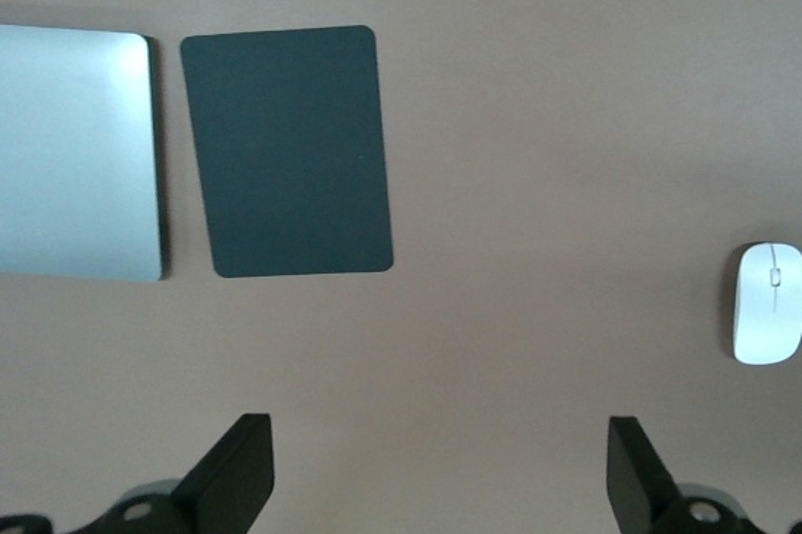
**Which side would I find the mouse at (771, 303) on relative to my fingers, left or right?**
Pretty sure it's right.

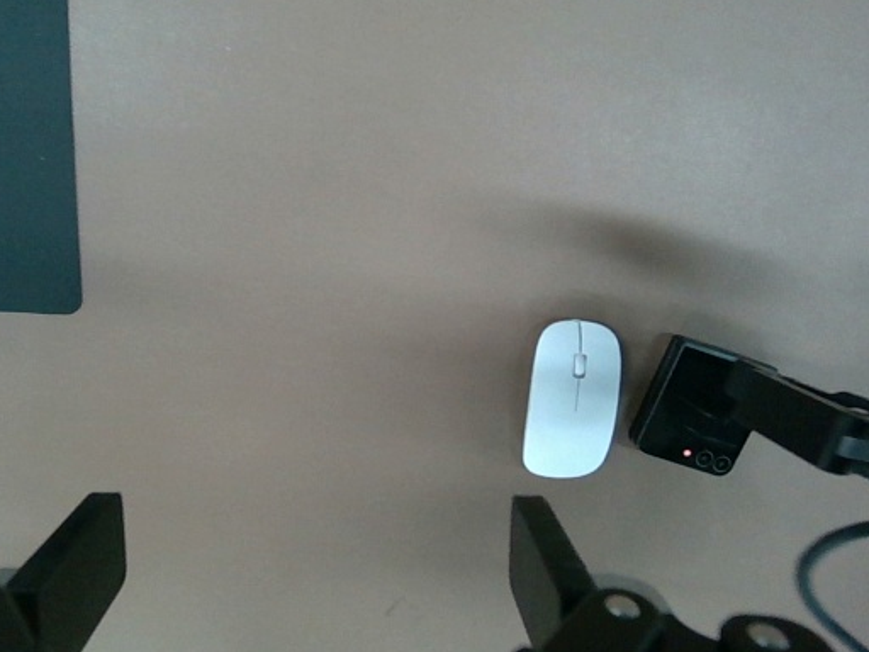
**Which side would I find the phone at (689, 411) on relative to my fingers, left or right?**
Pretty sure it's right.

